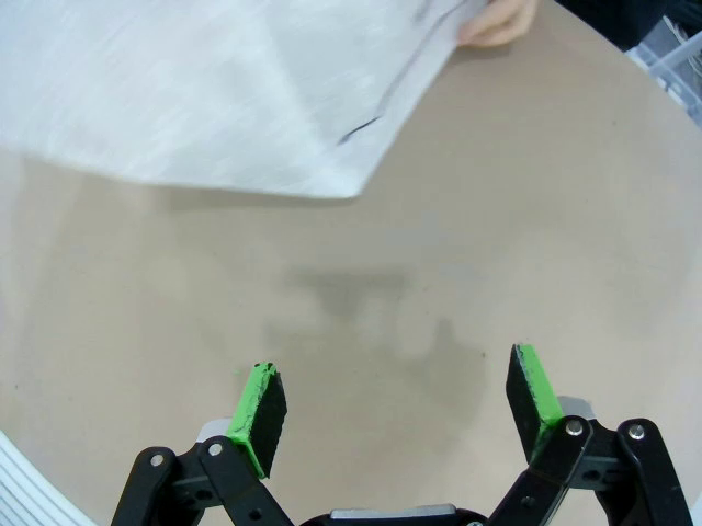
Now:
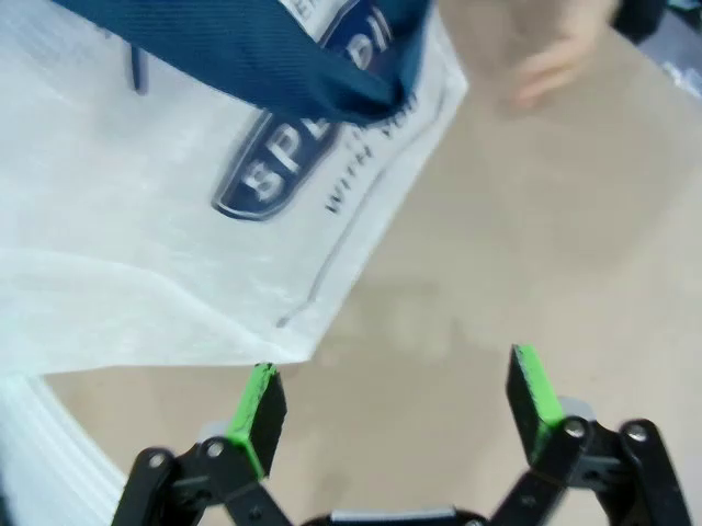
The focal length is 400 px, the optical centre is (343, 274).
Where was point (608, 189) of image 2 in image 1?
[525, 144]
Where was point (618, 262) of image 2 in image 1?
[539, 220]
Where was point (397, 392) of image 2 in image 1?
[301, 370]
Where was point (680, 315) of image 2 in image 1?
[618, 274]
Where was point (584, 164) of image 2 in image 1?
[497, 121]
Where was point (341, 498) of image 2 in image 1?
hidden
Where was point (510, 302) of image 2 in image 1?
[418, 268]
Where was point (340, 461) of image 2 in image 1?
hidden
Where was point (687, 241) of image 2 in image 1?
[621, 196]
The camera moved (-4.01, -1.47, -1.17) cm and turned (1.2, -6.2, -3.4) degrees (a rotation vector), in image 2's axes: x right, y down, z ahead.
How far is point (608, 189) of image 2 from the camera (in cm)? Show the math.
In image 1: (525, 144)
Lens distortion: too large to triangulate
Estimated depth ~ 26.6 cm
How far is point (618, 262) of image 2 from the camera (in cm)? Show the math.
In image 1: (539, 220)
Lens distortion: too large to triangulate
Estimated depth ~ 25.5 cm
